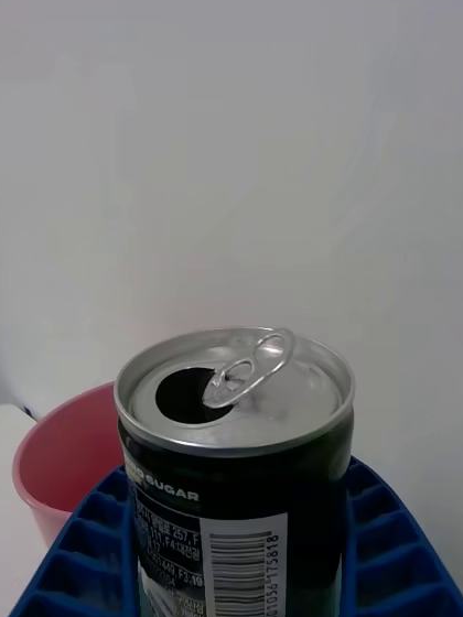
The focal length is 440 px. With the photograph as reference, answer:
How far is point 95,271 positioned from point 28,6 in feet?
0.73

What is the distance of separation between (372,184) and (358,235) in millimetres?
27

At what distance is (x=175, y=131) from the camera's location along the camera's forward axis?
29.6 centimetres

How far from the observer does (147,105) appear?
0.31m

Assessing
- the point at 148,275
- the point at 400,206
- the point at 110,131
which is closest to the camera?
the point at 400,206

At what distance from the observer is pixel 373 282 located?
0.24 metres

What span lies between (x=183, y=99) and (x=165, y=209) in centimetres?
7.9

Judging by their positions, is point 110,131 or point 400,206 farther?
point 110,131

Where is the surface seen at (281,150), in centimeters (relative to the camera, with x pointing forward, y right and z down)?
(24.7, 2.8, -8.9)

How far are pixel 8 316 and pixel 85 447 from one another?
1.210ft

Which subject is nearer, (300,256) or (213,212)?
(300,256)

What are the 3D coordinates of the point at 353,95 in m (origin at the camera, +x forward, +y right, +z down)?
(0.211, 0.059, -0.102)

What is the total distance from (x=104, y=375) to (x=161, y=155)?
0.937 ft

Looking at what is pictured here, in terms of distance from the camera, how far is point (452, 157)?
19.1 centimetres

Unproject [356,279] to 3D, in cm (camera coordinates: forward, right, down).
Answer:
(24.3, 7.0, -1.6)

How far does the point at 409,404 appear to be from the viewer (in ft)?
0.81

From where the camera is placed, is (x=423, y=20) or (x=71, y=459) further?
(x=71, y=459)

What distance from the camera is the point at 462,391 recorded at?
222 mm

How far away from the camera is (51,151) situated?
0.41 m

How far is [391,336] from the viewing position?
24.0 centimetres

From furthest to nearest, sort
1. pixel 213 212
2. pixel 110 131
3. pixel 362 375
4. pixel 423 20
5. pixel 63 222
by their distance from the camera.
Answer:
pixel 63 222
pixel 110 131
pixel 213 212
pixel 362 375
pixel 423 20

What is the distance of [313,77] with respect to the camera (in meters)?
0.22

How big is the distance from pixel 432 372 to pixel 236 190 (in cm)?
16.0
